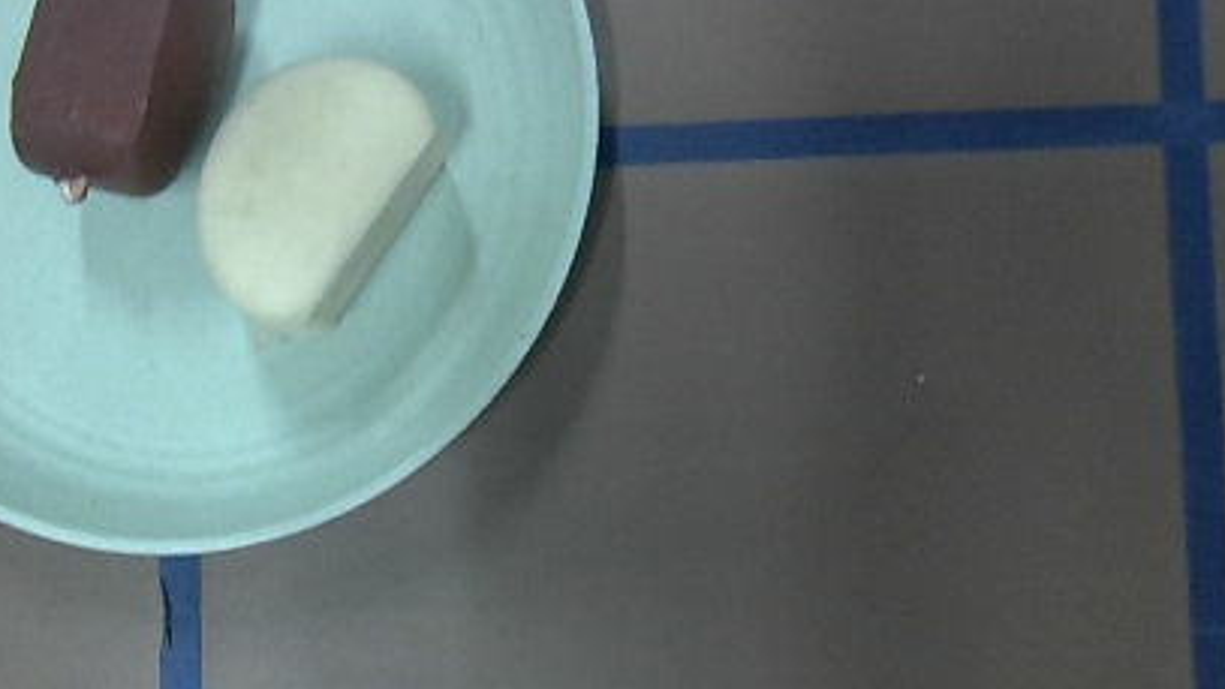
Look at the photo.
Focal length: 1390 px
Prompt: The cream-white oblong bun: how wide, in mm? Answer in JSON.
Response: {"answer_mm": 45}

Prompt: how far is the cream-white oblong bun near (320, 163) from the pale green plate near (46, 353) in real life
Use mm. Answer in JSON.
Response: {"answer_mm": 89}

Prompt: At what distance from the camera does the cream-white oblong bun appear, in mm? Answer in JSON.
Response: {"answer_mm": 305}

